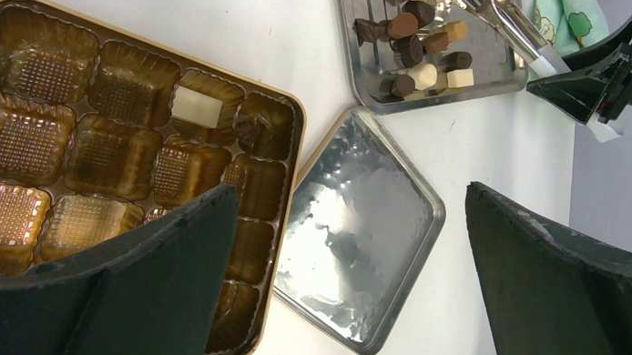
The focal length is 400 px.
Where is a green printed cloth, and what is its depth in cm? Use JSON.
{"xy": [569, 20], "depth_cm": 67.0}
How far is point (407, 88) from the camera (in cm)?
41.2
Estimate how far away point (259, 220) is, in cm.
27.2
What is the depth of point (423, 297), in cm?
44.5
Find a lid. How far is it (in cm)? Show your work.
Position in the image: (366, 220)
Opposite edges: (311, 321), (398, 146)
Apparent size = sqrt((398 - 311)^2 + (321 - 146)^2) = 195 px
True size ≈ 19.0 cm
Depth = focal length * true size / apparent size = 400 * 19.0 / 195 = 39.0 cm
